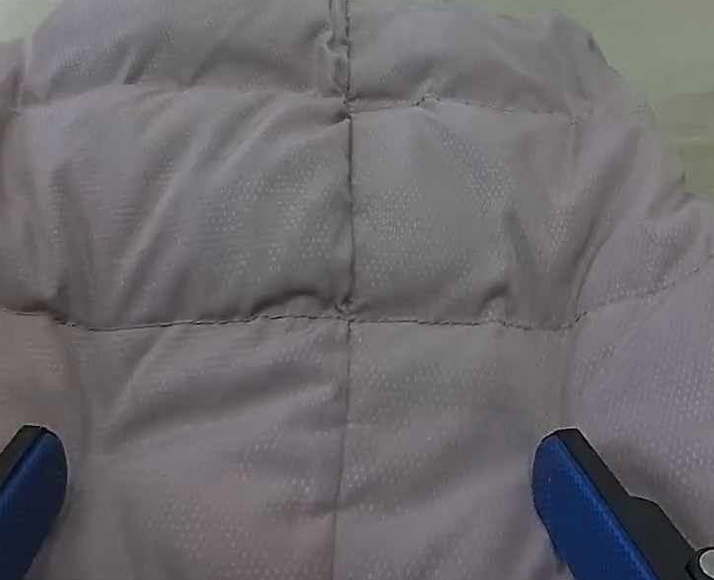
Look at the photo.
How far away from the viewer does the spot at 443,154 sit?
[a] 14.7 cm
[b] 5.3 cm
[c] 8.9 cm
a
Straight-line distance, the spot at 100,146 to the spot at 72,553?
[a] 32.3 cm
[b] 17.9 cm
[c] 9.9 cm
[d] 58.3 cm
c
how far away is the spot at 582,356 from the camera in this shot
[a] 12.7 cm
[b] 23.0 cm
a
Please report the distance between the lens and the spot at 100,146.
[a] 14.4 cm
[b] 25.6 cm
a
